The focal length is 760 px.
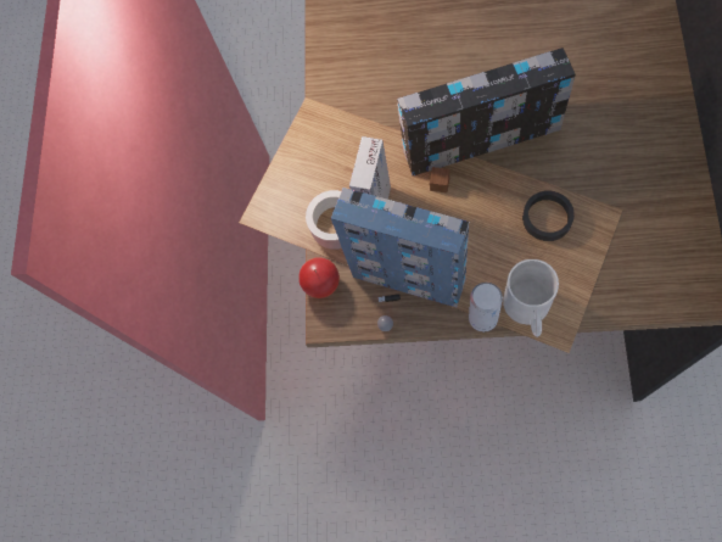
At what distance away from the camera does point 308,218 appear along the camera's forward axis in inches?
56.17

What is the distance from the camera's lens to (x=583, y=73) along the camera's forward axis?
4.985 feet

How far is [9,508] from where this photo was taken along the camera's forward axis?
7.198 ft

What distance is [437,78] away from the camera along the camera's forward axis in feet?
5.093

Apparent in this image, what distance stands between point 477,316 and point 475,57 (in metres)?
0.589

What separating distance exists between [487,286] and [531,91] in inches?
13.99

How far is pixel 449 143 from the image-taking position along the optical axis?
1.401 meters

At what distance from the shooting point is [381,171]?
1350 millimetres

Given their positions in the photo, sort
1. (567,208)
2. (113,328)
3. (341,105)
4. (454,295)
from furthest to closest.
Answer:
(341,105)
(567,208)
(454,295)
(113,328)

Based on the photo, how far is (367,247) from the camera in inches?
48.72

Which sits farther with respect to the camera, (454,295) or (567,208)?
(567,208)

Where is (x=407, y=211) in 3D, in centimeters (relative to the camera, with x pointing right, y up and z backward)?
(7.1, 9.1, -115.5)

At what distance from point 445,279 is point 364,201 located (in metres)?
0.201

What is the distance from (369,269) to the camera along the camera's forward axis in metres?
1.348

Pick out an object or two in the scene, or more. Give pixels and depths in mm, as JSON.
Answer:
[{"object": "can", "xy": [485, 306], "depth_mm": 1245}, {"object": "box", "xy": [485, 111], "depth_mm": 1331}]

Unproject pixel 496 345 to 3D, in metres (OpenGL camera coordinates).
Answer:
(0.394, -0.216, -2.189)

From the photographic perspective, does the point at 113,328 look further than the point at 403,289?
No

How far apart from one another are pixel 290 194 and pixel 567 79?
56.6 cm
